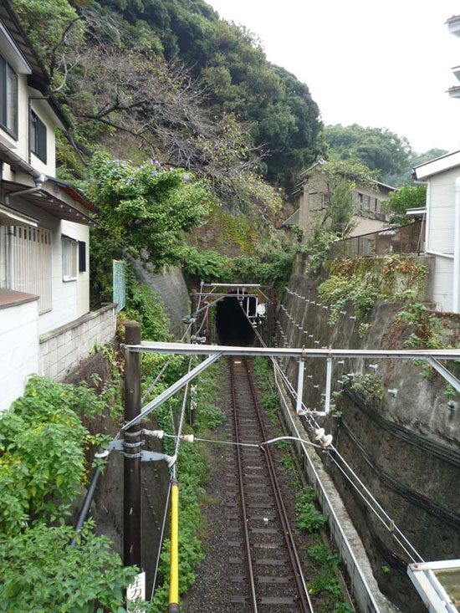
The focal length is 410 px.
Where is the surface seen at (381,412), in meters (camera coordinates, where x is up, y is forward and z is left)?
(-2.16, 8.35, -3.09)

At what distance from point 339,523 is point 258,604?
2.39 meters

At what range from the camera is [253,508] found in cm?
1130

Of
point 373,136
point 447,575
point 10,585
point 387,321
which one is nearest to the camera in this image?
point 10,585

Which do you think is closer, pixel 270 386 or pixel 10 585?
pixel 10 585

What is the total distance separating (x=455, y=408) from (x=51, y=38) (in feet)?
62.5

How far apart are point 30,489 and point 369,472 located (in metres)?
6.91

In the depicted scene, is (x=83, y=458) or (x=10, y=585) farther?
(x=83, y=458)

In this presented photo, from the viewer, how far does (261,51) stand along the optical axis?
3256cm

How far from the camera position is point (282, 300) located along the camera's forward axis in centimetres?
2661

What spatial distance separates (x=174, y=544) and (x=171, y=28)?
33.7 metres

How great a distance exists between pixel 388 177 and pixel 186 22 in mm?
34704

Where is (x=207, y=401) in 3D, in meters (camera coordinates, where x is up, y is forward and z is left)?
(-4.28, 18.41, 1.00)

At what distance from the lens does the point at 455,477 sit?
21.1ft

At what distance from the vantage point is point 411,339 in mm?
8172

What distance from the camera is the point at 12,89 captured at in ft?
25.9

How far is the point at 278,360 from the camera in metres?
21.8

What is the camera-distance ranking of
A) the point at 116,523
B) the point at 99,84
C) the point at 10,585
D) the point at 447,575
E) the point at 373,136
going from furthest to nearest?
the point at 373,136 → the point at 99,84 → the point at 116,523 → the point at 447,575 → the point at 10,585

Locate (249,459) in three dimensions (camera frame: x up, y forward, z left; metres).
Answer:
(-5.20, 13.92, -0.67)

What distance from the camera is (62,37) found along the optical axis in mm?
15586

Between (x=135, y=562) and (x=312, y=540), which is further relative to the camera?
(x=312, y=540)

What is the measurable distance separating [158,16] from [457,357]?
31.6 metres

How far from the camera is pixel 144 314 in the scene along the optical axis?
1396 centimetres
